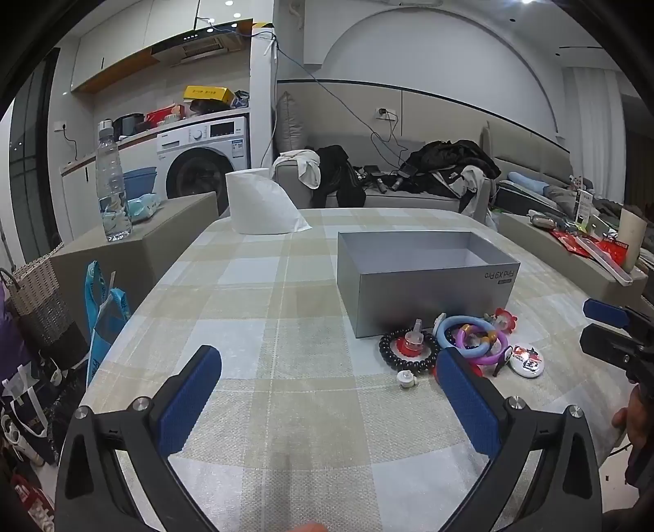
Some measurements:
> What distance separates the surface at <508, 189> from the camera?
The surface at <508, 189> sits about 166.3 cm away.
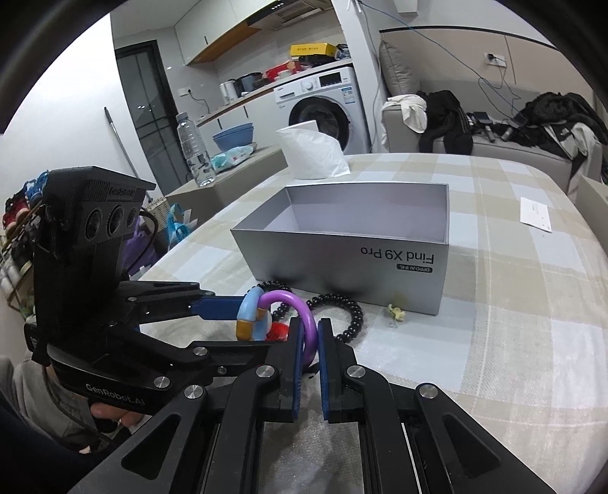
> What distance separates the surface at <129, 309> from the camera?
The surface at <129, 309> sits about 11.5 cm away.
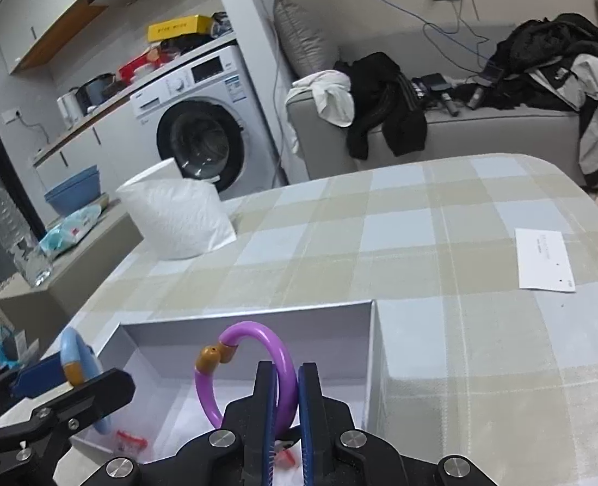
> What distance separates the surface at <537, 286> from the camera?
The surface at <537, 286> sits about 20.7 cm away.
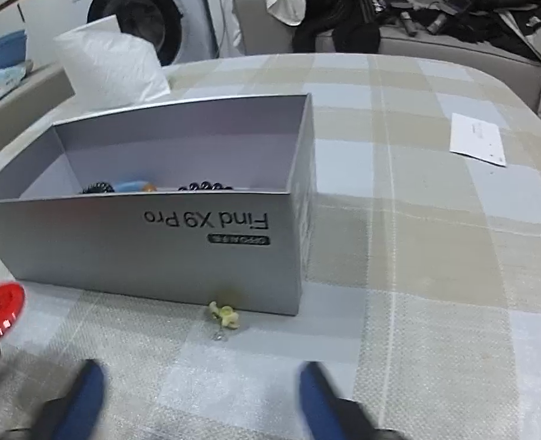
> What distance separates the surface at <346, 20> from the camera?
The surface at <346, 20> sits about 110.9 cm away.
